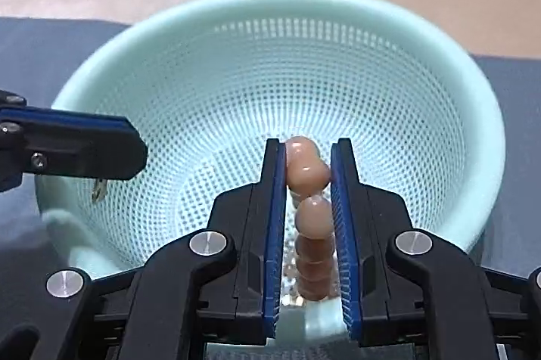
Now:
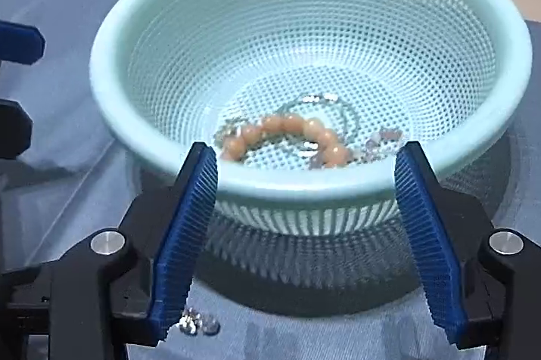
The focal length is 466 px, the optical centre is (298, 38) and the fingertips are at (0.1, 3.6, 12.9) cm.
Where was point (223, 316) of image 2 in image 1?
out of view
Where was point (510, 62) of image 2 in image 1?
[482, 143]
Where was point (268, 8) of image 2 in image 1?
[219, 75]
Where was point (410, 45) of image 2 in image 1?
[372, 108]
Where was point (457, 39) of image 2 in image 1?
[422, 106]
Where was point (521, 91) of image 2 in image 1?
[499, 179]
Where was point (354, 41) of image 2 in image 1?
[312, 104]
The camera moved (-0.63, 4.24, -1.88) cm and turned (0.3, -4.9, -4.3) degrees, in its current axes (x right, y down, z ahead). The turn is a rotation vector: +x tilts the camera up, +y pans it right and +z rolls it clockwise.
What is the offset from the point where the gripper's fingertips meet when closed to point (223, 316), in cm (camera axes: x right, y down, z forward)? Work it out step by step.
Match in image 1: out of view, so can't triangulate
Depth by eye ≈ 16.8 cm
Right of the camera ≈ -3.1 cm
Down from the camera ≈ 11.6 cm
Offset = (right, down, depth) − fingertips = (-3.1, 11.6, 16.8) − (0.1, 3.6, 12.9) = (-3.2, 8.0, 3.9) cm
If I closed now, would that point be between the fingertips? no
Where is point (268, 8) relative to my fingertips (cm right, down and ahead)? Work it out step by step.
Match in image 1: (219, 75)
Lens distortion: small
Without the rotation = (219, 75) rotated by (-0.3, 4.9, 4.3) degrees = (257, 73)
Disparity in y = 73 − 8 = 65 px
Pixels from centre = 73 − 38 = 35 px
Depth = (focal length × move down − pixels from centre × move ahead) / disparity = (466 × 4.24 − 35 × (-1.88)) / 65 = (1975.84 − (-65.8)) / 65 = 2041.64 / 65 = 31.4 cm
Right of the camera = (x − centre x) × depth / focal length = (268 − 298) × 31.4 / 466 = -2.0 cm
Down from the camera = (y − centre y) × depth / focal length = (8 − 38) × 31.4 / 466 = -2.0 cm
Offset = (right, down, depth) − fingertips = (-2.0, -2.0, 31.4) − (0.1, 3.6, 12.9) = (-2.1, -5.6, 18.5) cm
If I closed now, would that point be between the fingertips? no
